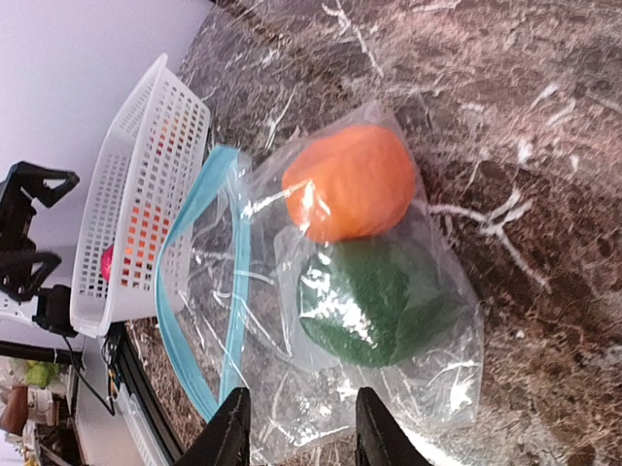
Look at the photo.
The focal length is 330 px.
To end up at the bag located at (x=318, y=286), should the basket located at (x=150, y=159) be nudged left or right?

right

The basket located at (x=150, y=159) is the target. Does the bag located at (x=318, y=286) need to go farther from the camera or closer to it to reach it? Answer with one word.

farther

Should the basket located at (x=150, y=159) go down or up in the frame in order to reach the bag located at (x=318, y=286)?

down

